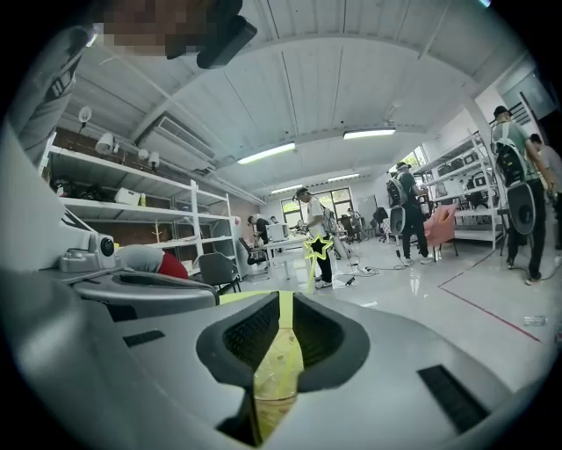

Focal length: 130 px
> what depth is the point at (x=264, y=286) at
8.5ft.
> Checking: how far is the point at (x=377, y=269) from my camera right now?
7.1ft.
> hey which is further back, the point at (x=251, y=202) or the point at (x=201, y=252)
The point at (x=251, y=202).
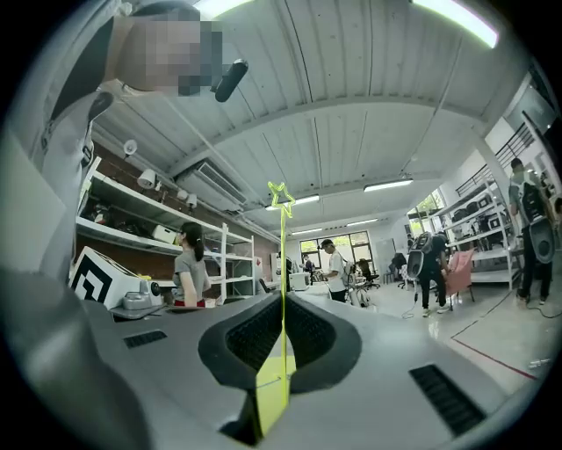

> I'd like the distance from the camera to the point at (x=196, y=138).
5.1ft.
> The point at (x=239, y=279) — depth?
8.3ft.
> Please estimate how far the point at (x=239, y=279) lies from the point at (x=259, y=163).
7.6ft.
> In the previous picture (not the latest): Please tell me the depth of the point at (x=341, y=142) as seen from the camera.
9.9ft.
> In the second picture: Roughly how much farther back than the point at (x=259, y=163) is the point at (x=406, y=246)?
7.7ft.
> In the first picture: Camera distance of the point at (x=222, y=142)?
7.8ft.
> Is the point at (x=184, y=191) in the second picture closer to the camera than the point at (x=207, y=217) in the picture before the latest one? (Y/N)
Y.
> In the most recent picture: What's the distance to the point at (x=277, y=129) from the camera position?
5.5ft.
